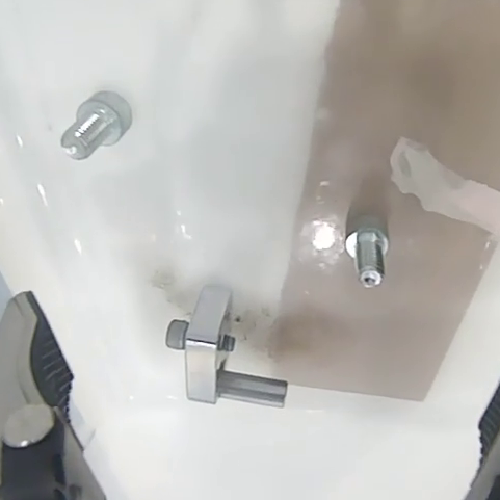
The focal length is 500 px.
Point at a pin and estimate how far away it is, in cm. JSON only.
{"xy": [214, 359], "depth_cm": 15.7}
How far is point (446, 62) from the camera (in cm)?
11.8
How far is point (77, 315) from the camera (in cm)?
18.3
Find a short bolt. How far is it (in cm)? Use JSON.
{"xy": [97, 125], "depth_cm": 12.2}
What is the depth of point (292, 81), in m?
0.123
